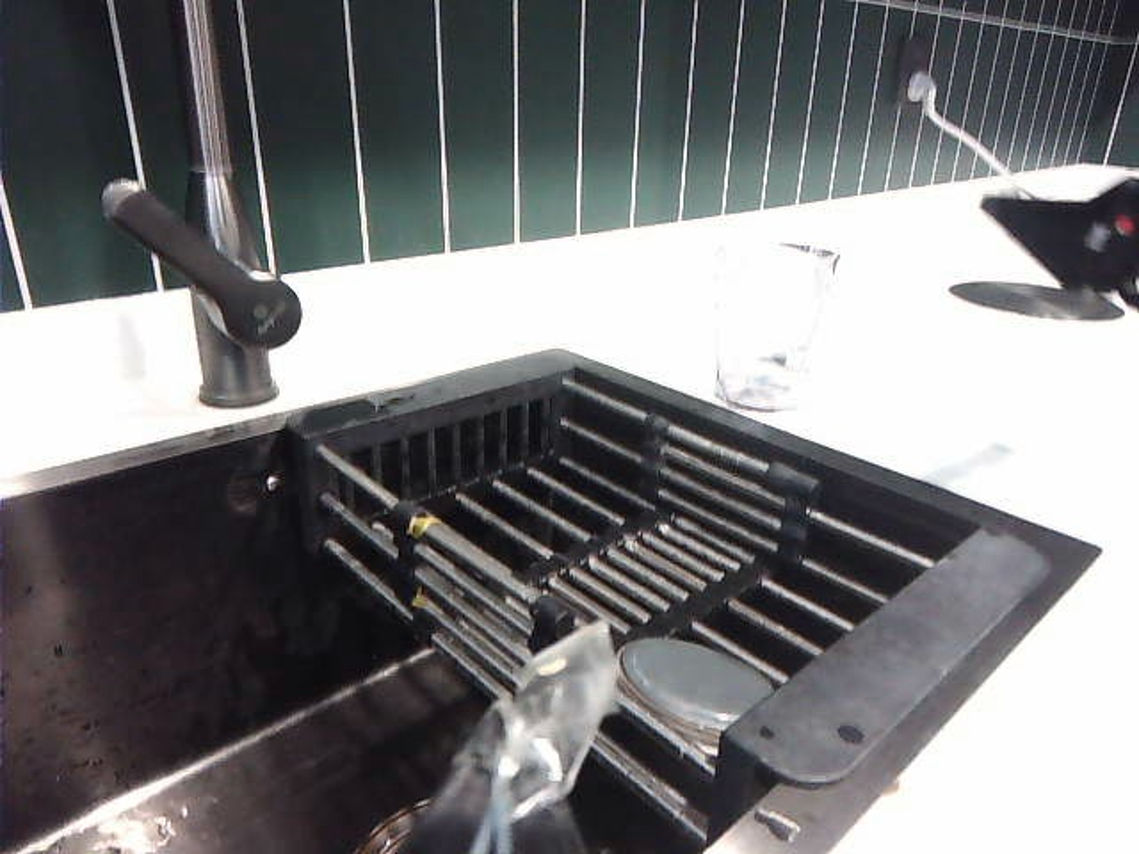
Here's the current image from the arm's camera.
Of the two, the sink @ (855, 703) and the mug @ (769, 324), the farther is the mug.
The faucet @ (223, 267) sits 427 mm from the camera.
Looking through the camera, the counter @ (997, 447) is about 507 mm away.
In camera coordinates, the rack @ (588, 536) has a depth of 515 mm.
